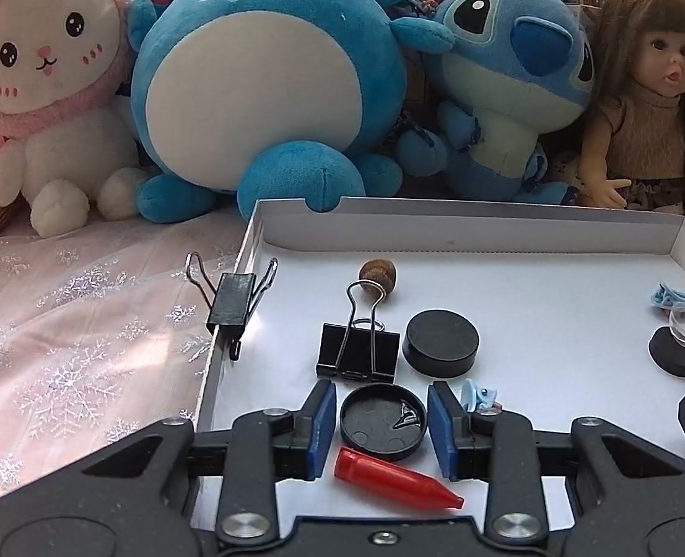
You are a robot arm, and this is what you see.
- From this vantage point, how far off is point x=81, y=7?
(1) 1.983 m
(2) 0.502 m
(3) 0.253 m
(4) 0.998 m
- 3
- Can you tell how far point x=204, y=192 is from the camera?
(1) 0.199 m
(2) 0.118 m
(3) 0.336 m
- 3
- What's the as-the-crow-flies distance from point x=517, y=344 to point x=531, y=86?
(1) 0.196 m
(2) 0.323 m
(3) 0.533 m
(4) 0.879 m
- 1
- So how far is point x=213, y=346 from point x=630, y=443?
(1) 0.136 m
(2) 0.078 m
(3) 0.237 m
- 1
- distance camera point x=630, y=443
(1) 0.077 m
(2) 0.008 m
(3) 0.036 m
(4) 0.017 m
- 1
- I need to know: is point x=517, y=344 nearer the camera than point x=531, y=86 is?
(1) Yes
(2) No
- 1
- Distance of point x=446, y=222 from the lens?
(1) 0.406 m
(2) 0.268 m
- 2
